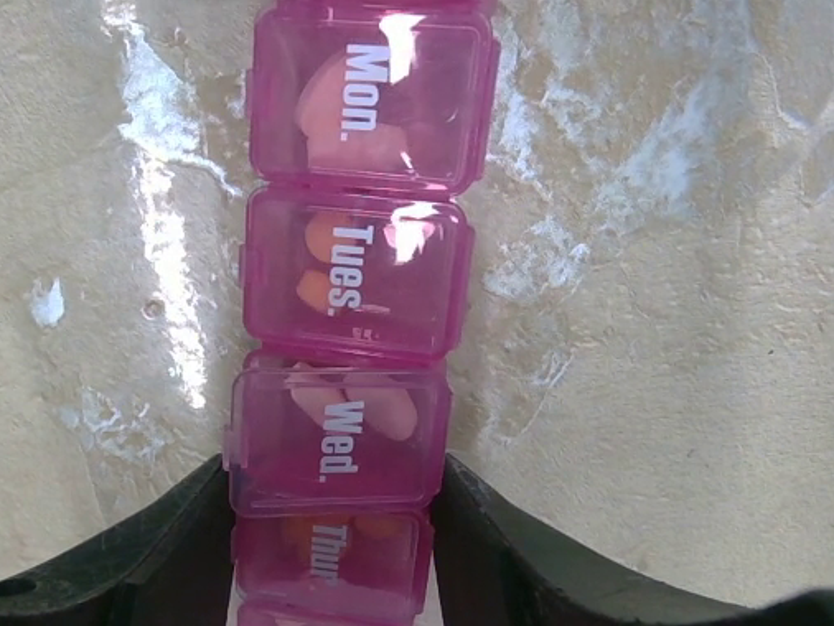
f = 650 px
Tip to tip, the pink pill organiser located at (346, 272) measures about 4.0 centimetres.
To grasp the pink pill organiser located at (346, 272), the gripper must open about 2.7 centimetres.
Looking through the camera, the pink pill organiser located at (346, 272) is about 11.3 centimetres away.
